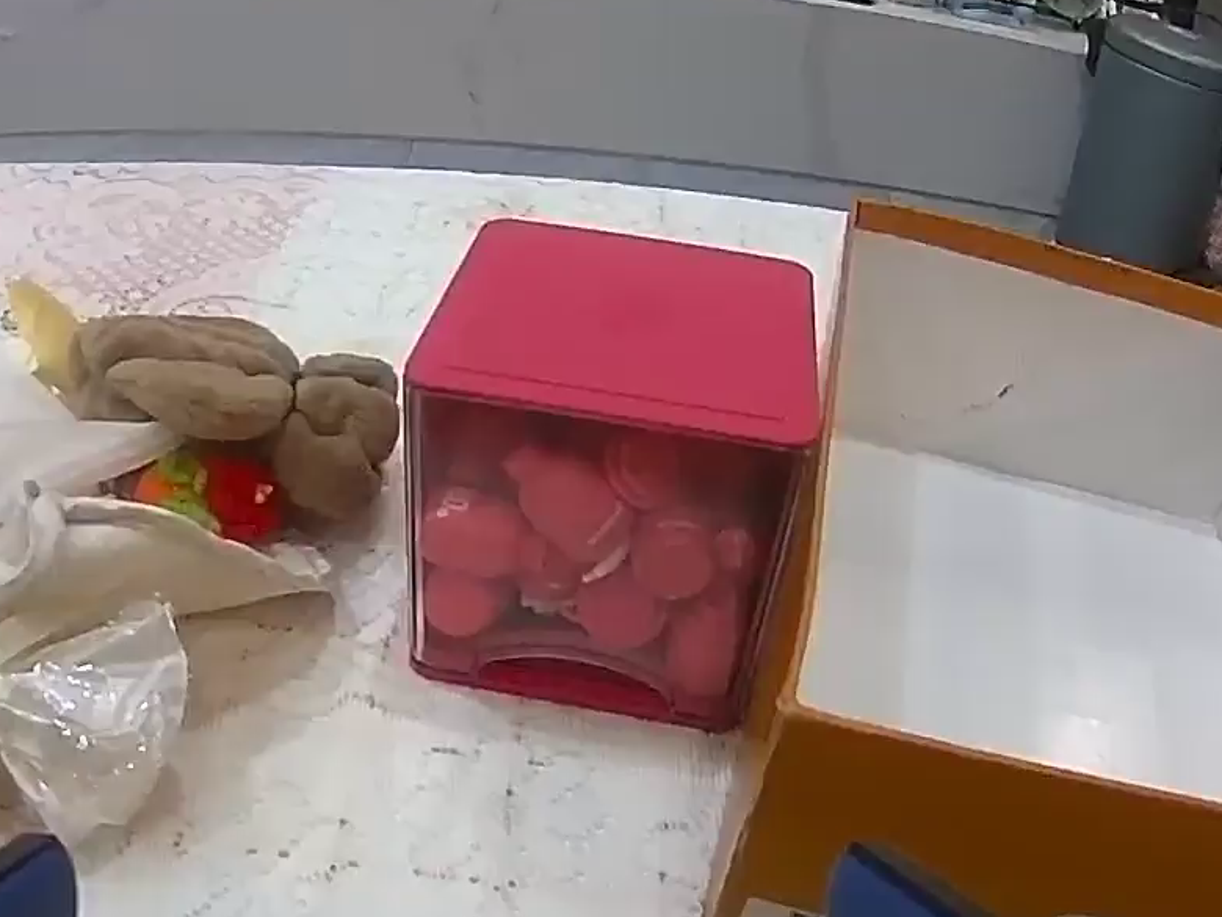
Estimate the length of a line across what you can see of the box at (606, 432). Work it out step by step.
Physical span ≈ 15.6 cm
Edges: (562, 701), (639, 237)
Span in pixels = √((639 - 562)² + (701 - 237)²) = 470 px
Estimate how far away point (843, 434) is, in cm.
49.5
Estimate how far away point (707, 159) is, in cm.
175.2
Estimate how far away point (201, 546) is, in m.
0.333
